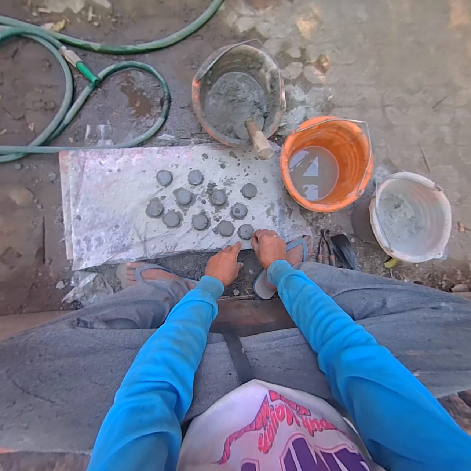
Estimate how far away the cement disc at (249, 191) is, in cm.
64.3
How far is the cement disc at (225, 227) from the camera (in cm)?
63.6
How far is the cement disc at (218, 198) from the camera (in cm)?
63.1
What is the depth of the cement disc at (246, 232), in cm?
63.4
